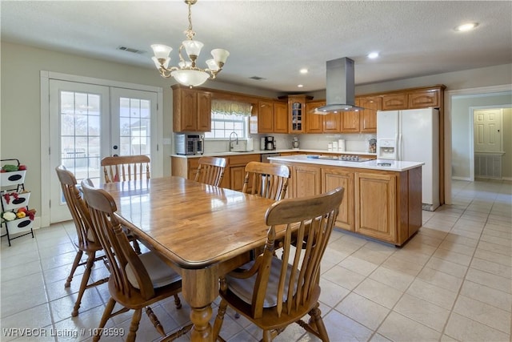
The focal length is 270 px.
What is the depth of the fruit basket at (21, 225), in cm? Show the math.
Edge pixels: (6, 226), (33, 220)
Physical span ≈ 32.7 cm
Span in the image = √((33 - 6)² + (226 - 220)²) = 28 px
Depth = focal length · physical span / span in the image = 270 · 32.7 / 28 = 315.3 cm
